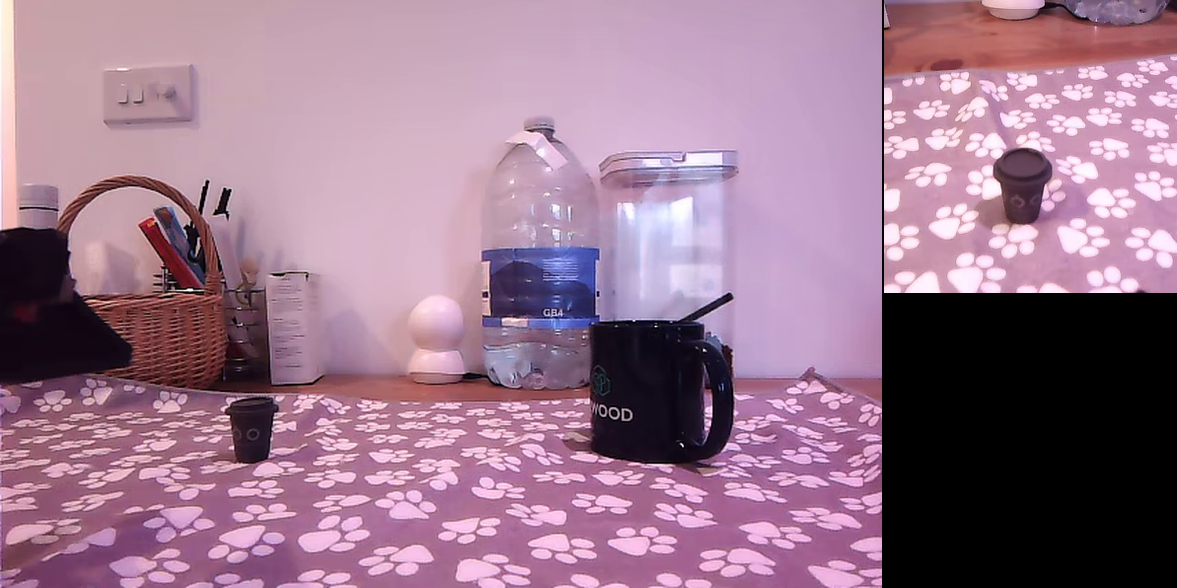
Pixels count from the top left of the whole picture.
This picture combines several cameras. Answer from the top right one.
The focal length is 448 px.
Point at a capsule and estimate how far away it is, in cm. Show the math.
Location: (1022, 186)
Edges: (1023, 148), (1023, 224)
Apparent size = 224 − 148 = 76 px
Real size ≈ 4.8 cm
Distance from the camera = focal length × real size / apparent size = 448 × 4.8 / 76 = 28.3 cm
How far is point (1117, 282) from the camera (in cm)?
25.1
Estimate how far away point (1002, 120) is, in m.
0.383
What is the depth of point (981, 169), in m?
0.327
